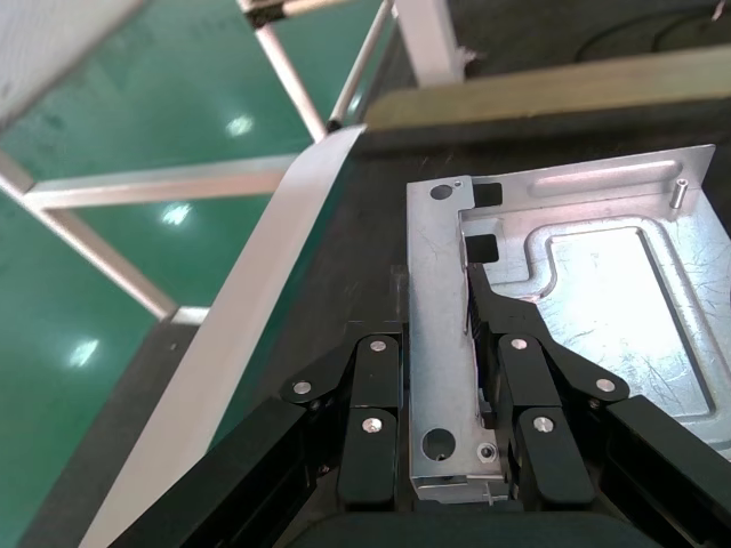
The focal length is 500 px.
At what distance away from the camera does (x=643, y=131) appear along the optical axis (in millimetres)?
253

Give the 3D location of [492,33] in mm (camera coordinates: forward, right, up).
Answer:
(1213, 318, 598)

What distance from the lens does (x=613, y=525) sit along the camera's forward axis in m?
0.065

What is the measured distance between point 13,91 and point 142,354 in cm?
95.0

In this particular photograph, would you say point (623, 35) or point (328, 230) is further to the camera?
point (623, 35)

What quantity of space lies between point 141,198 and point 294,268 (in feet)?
1.449

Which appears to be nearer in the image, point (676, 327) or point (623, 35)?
point (676, 327)

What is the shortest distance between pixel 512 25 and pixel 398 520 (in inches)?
53.29

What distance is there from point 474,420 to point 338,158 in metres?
0.305

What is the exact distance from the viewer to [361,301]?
254mm

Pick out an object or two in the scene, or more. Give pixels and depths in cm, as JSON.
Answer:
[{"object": "plate", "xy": [609, 297], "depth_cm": 18.3}]

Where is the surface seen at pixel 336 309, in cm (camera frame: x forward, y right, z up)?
(25.6, -1.4, -1.8)

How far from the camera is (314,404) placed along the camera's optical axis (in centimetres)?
10.6

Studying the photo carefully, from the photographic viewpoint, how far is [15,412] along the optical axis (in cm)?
91.0

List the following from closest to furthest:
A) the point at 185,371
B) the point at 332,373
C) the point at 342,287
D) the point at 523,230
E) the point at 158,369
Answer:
the point at 332,373 < the point at 523,230 < the point at 342,287 < the point at 185,371 < the point at 158,369

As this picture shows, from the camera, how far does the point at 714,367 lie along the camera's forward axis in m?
0.154

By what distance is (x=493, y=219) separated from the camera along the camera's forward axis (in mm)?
214

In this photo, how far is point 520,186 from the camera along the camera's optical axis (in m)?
0.206
